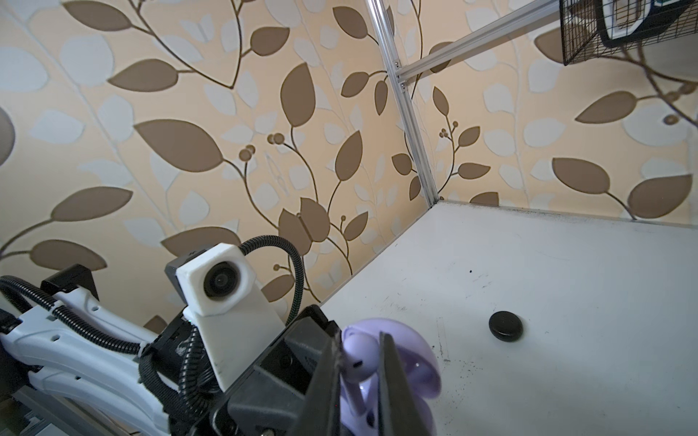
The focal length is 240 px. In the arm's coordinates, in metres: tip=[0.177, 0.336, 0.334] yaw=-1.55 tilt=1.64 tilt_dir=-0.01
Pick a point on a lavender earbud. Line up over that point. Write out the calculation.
Lavender earbud: at (359, 359)
Spot straight below the gripper: below the picture
Offset right in the picture ≈ 0.001 m
Offset up in the picture ≈ -0.003 m
Picture right, in the arm's axes = (cos(yaw), sin(yaw)) = (cos(-1.55), sin(-1.55)) = (0.021, -1.000)
Picture up, in the arm's axes = (-sin(yaw), cos(yaw)) = (1.000, 0.021)
Move = offset right · picture right + offset up · picture up = 0.001 · (0.021, -1.000) + (-0.003) · (1.000, 0.021) = (-0.003, -0.001) m
Goal = tip + move = (0.177, 0.336) + (-0.003, -0.001) = (0.174, 0.335) m
Distance to move = √((-0.003)² + (-0.001)²) = 0.003 m
Lined up before moving (within 0.02 m)? 0.003 < 0.02, so yes
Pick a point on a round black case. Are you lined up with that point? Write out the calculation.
Round black case: at (506, 326)
Spot straight below the gripper: below the picture
Offset right in the picture ≈ 0.138 m
Offset up in the picture ≈ 0.234 m
Picture right, in the arm's axes = (cos(yaw), sin(yaw)) = (cos(-1.55), sin(-1.55)) = (0.021, -1.000)
Picture up, in the arm's axes = (-sin(yaw), cos(yaw)) = (1.000, 0.021)
Move = offset right · picture right + offset up · picture up = 0.138 · (0.021, -1.000) + 0.234 · (1.000, 0.021) = (0.237, -0.133) m
Goal = tip + move = (0.177, 0.336) + (0.237, -0.133) = (0.414, 0.203) m
Distance to move = √(0.237² + (-0.133)²) = 0.272 m
Lined up (within 0.02 m)? 0.272 ≥ 0.02, so no
